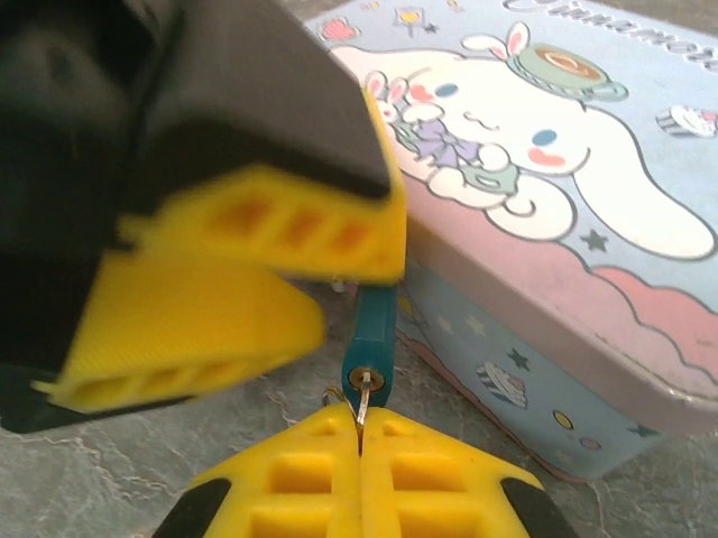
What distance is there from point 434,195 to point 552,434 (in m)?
0.07

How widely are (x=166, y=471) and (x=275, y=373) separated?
47 millimetres

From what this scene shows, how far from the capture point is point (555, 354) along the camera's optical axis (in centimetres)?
9.7

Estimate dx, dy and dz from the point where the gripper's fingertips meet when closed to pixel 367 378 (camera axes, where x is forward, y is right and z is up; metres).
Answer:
(0.004, 0.000, 0.010)

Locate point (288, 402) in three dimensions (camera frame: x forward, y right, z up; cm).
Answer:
(15.5, -2.6, -4.9)

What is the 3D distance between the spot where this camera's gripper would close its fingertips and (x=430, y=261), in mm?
45

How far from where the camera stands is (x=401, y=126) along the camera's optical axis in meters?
0.12

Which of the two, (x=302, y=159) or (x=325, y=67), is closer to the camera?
(x=302, y=159)

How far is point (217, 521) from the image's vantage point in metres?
0.06

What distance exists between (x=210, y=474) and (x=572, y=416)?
0.09 metres

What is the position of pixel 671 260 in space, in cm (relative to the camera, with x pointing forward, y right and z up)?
(9.2, 6.5, 0.1)

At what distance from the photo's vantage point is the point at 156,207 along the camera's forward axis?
0.05m

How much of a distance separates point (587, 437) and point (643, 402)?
2.8 centimetres

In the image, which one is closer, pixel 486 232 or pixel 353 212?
pixel 353 212

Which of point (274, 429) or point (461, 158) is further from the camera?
point (274, 429)

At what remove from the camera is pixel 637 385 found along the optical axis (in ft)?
0.27

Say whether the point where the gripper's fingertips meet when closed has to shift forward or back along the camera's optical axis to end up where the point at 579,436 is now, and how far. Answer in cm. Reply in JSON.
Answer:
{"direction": "forward", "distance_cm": 1.8}

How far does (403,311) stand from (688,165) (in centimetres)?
8.6

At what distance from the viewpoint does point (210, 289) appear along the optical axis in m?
0.10

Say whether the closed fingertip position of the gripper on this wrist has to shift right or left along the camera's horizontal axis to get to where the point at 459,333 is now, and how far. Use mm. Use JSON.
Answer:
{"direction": "right", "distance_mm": 27}

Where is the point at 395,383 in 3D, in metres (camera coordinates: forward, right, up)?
(0.157, 0.011, -0.042)

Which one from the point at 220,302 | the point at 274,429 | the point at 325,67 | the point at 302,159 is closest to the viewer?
the point at 302,159

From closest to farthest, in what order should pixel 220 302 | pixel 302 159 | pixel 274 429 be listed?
1. pixel 302 159
2. pixel 220 302
3. pixel 274 429

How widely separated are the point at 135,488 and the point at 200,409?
30mm

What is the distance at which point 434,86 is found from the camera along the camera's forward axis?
5.32 inches

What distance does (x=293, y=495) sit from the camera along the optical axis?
0.06m

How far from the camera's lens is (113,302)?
0.08 metres
